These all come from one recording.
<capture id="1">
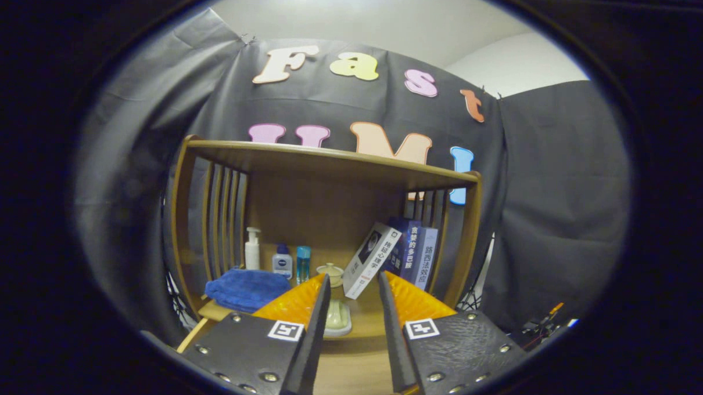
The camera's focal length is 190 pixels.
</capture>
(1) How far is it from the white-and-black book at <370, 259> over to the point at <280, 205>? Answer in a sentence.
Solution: The distance is about 346 mm.
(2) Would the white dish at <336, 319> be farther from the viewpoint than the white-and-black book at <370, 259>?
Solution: No.
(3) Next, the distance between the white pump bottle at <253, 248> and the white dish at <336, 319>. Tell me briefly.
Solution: Estimated: 337 mm.
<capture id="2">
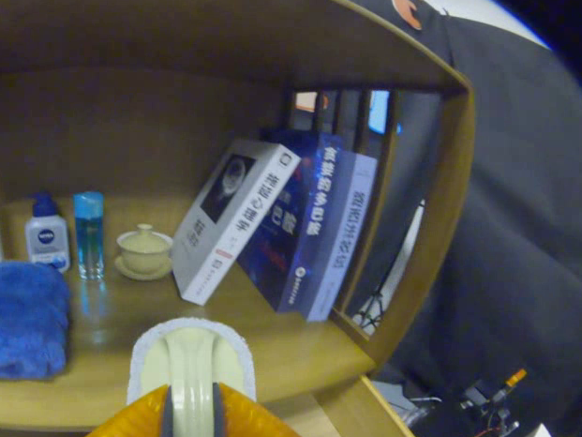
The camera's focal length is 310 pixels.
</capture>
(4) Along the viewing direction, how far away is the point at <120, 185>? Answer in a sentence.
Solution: I'd estimate 428 mm.
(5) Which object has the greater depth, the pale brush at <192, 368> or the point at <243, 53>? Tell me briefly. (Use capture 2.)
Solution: The point at <243, 53>, I'd say.
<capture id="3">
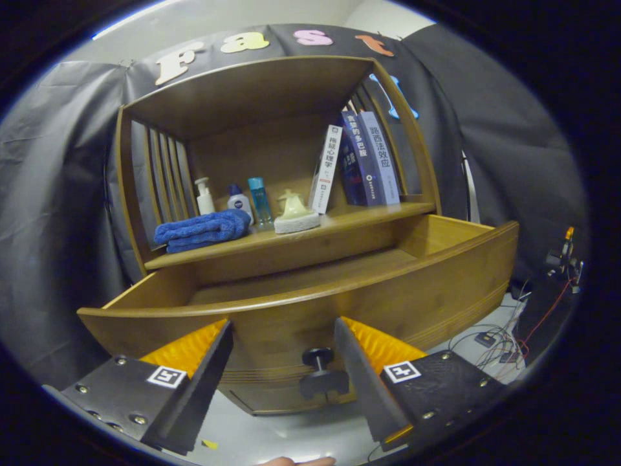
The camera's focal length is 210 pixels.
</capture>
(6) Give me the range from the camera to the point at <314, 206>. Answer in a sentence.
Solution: Its depth is about 489 mm.
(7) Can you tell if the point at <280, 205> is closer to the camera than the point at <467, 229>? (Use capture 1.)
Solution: No.
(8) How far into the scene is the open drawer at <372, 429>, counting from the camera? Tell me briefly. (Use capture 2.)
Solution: 277 mm, roughly.
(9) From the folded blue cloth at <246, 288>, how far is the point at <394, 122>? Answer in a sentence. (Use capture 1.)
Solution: I get 817 mm.
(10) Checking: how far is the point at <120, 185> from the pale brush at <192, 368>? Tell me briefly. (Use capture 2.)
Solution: Around 400 mm.
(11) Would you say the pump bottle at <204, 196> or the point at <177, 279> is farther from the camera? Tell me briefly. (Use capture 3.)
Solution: the pump bottle at <204, 196>
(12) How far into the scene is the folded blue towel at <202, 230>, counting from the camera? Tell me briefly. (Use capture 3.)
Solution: Roughly 335 mm from the viewpoint.
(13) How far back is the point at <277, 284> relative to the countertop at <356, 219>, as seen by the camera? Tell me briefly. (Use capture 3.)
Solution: Something like 66 mm.
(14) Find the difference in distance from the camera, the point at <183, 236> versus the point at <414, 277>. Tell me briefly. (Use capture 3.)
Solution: Looks like 186 mm.
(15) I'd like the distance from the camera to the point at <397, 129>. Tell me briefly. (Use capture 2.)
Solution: 369 mm, roughly.
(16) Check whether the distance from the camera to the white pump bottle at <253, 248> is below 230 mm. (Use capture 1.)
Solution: No.
